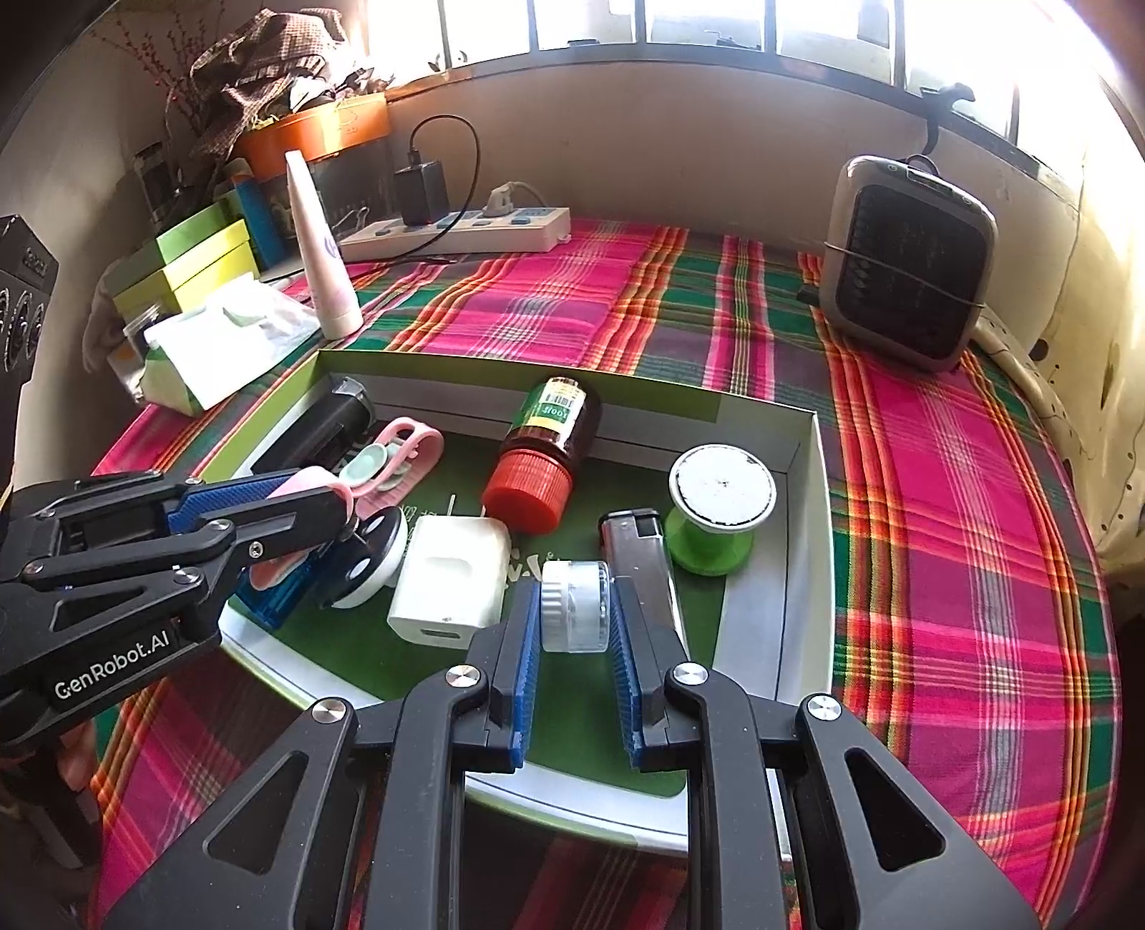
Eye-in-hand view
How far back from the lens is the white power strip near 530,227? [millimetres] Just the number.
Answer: 342
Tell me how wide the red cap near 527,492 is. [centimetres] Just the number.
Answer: 2.6
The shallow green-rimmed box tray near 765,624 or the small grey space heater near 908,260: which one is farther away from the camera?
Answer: small grey space heater
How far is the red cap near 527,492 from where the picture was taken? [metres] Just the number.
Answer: 0.137
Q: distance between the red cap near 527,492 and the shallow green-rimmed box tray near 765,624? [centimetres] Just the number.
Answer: 9.0
